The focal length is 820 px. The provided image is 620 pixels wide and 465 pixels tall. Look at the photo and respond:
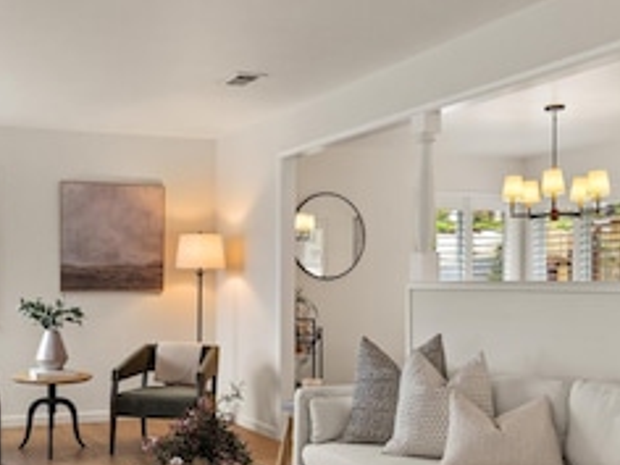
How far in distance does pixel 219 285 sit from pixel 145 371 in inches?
58.1

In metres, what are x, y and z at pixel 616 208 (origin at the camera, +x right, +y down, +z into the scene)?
(2.68, -0.15, 8.29)

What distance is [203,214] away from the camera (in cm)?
744

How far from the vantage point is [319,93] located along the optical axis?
5.88 m

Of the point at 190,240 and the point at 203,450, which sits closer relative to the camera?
the point at 203,450

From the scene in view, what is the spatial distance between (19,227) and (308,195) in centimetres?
256

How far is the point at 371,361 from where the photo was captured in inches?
161

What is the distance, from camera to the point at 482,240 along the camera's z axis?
9122 millimetres

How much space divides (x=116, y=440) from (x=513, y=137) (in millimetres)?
4409

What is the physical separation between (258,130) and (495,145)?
2534 millimetres

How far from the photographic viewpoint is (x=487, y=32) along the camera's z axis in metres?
4.54

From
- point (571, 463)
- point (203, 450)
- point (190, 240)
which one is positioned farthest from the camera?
point (190, 240)

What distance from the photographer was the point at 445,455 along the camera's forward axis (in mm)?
3455

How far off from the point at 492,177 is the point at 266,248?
3.35 metres

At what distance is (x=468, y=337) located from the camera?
455 cm

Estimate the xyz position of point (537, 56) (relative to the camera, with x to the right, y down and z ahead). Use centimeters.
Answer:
(99, -78, 423)

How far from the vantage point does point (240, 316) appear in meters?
6.95

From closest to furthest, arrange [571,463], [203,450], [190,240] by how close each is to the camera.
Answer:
[203,450], [571,463], [190,240]

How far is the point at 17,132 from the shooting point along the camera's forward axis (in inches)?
262

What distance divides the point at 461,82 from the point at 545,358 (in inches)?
59.4

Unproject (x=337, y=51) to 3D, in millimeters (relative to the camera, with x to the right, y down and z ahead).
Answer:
(110, -985, 4883)

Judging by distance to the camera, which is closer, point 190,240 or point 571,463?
point 571,463
